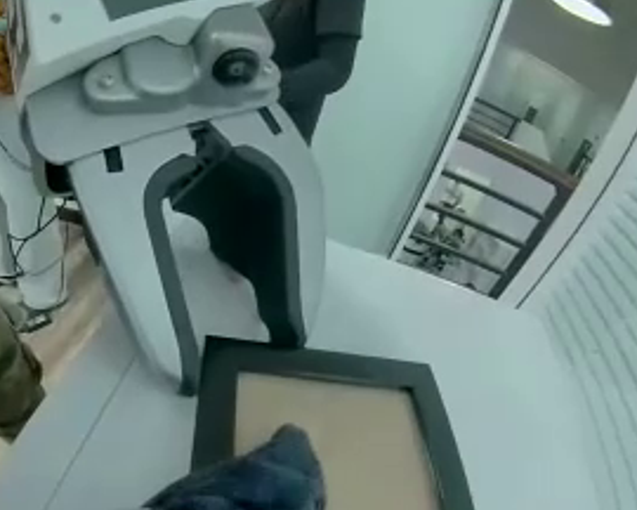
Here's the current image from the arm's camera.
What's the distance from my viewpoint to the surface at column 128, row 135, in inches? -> Roughly 4.5 inches.
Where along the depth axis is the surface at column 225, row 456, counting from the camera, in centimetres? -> 11.3 centimetres.
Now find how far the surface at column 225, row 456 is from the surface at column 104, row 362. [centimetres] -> About 7.2 centimetres.
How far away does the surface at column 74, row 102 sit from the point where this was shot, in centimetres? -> The surface at column 74, row 102 sits about 10.4 centimetres away.
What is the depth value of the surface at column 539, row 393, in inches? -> The camera is 8.5 inches from the surface at column 539, row 393.
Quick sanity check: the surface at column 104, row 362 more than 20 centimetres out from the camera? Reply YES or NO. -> NO
